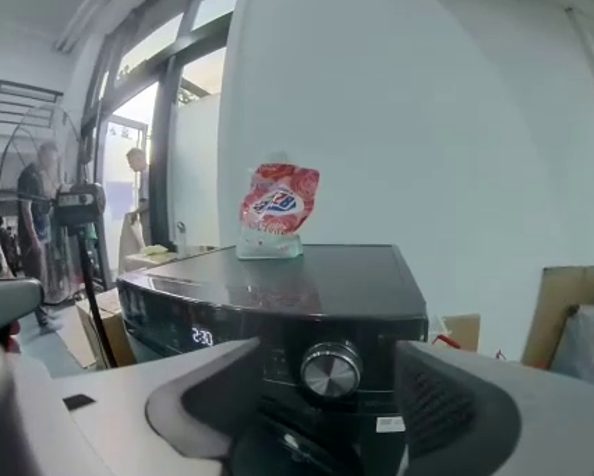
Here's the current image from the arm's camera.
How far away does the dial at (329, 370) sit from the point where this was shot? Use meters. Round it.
0.20 m.
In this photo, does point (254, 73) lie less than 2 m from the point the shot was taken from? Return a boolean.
True
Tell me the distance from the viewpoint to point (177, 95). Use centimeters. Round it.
170 cm.
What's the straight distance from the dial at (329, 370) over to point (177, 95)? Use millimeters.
2445 mm.
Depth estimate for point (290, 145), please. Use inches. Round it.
40 in.
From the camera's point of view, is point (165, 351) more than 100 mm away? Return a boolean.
True
